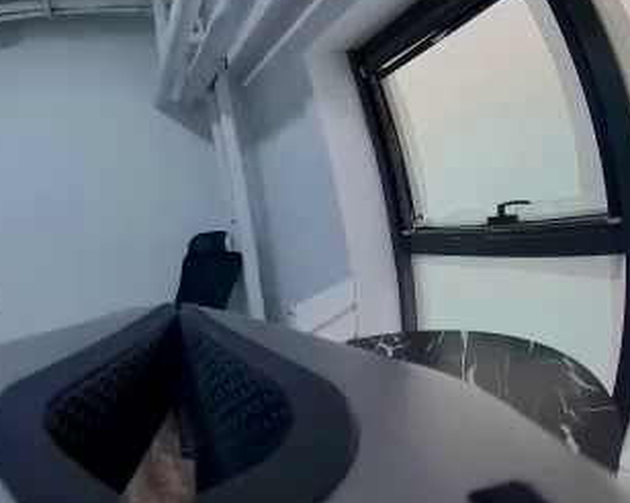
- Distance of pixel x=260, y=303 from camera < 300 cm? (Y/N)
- Y
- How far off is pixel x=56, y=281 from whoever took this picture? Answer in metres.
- About 1.590 m
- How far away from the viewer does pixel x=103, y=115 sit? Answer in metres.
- About 1.650 m
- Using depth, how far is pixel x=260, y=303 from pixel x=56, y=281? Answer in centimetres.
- About 134.8 cm
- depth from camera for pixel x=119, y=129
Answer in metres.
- About 1.728 m
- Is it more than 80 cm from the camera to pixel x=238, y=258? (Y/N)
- Y
